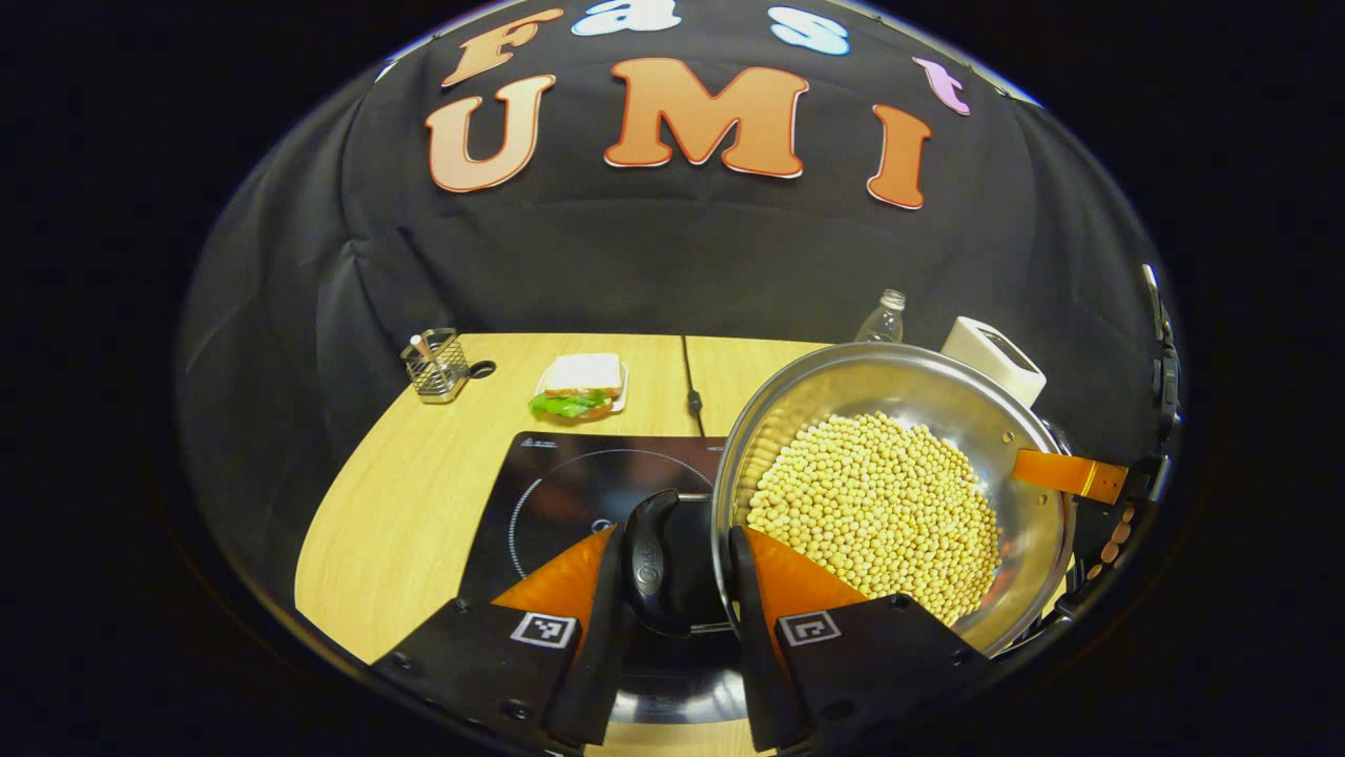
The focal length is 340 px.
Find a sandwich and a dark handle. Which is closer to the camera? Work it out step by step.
Sandwich: pixel (581, 387), depth ~ 44.8 cm
Dark handle: pixel (642, 543), depth ~ 12.0 cm
Compare the depths: 12.0 < 44.8
Closer: dark handle
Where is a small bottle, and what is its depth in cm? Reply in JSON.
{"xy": [880, 329], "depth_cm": 36.1}
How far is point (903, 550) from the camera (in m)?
0.15
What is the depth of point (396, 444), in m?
0.37
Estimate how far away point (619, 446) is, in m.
0.35
